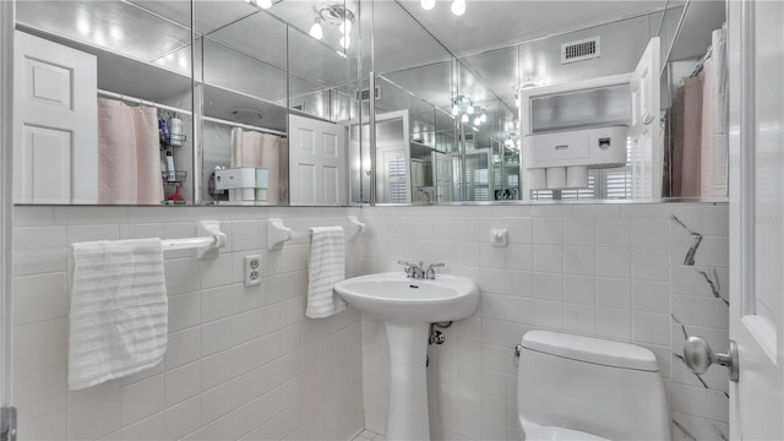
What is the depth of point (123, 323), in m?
0.952
